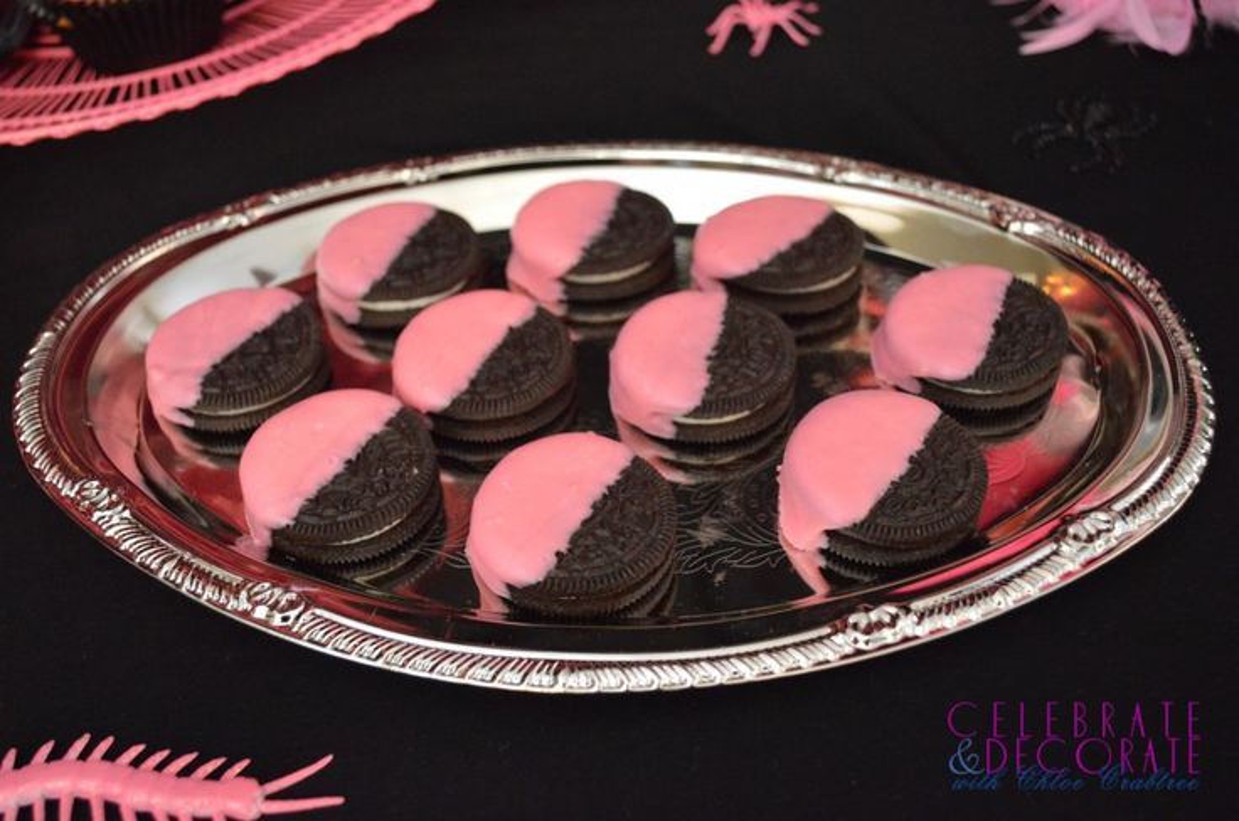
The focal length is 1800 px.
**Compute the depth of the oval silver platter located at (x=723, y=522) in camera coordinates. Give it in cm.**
Its depth is about 43.7 cm.

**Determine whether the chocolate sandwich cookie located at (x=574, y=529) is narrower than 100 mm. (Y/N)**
Y

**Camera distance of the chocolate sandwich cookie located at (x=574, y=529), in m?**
The chocolate sandwich cookie located at (x=574, y=529) sits about 0.409 m away.

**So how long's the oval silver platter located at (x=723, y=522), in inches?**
Maybe 11.5 in.

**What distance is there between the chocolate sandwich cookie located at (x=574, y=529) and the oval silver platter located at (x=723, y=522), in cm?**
That's roughly 4.5 cm.

